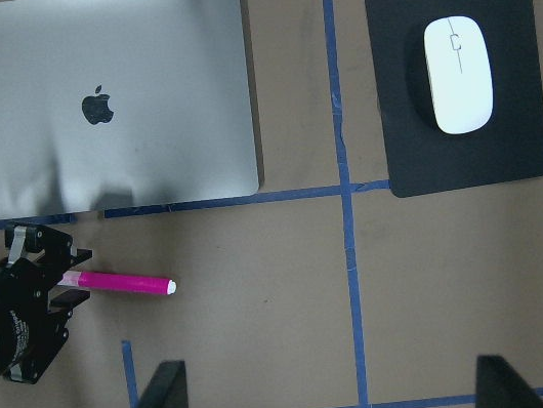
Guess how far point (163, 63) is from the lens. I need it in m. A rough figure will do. 0.47 m.
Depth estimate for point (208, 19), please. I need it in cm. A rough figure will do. 47 cm.
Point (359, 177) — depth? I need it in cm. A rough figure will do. 48 cm.
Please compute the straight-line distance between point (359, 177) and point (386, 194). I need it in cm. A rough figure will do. 3 cm.
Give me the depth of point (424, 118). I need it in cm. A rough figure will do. 47 cm.
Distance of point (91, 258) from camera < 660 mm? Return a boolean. True
